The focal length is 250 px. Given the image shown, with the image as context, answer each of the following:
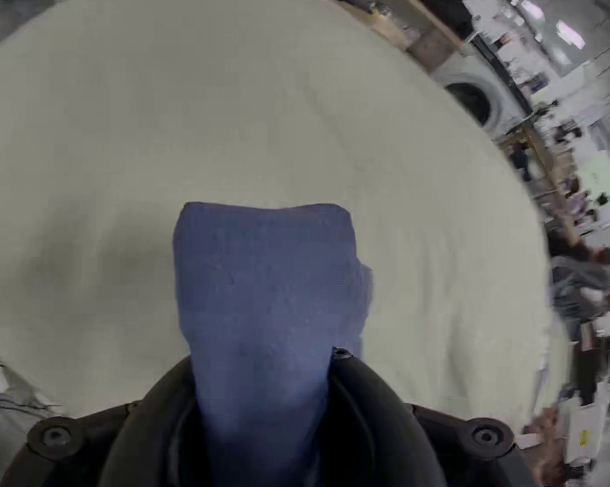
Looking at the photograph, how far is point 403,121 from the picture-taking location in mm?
470

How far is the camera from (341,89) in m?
0.389

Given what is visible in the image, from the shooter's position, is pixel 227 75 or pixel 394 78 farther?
pixel 394 78

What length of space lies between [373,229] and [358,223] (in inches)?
1.06

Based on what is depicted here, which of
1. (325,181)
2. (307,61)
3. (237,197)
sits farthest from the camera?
(307,61)

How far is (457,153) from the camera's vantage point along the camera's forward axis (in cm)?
58.7

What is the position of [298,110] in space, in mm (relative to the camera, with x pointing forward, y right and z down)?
(318, -5, -183)

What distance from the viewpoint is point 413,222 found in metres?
0.379

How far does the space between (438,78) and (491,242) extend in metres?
0.965

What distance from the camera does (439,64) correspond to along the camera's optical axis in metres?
0.933

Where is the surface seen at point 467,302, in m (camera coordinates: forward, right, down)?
(0.416, 0.310, 0.114)

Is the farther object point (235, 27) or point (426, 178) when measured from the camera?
point (426, 178)

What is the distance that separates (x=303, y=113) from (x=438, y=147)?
382 millimetres

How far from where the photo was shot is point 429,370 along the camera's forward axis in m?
0.336

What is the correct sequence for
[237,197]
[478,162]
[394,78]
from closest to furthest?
[237,197] → [394,78] → [478,162]

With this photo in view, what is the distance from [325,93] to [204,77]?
0.642 ft

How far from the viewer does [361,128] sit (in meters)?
0.378

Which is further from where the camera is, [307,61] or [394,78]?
[394,78]

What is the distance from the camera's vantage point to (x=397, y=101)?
1.625ft

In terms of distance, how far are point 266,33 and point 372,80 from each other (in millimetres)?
249

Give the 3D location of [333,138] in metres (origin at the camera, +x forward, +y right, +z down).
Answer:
(0.336, 0.042, -0.146)

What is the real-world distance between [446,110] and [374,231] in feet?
2.175

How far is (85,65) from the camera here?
0.177 m
